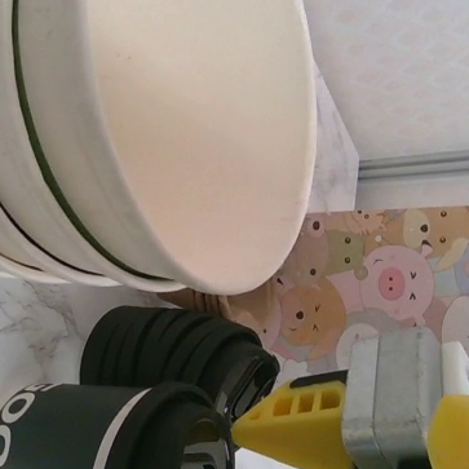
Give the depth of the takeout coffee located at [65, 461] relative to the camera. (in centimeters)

Roughly 22.1 centimetres.

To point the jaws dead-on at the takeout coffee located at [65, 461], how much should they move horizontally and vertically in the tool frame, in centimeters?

It's 4.9 centimetres to the left and 11.3 centimetres down.

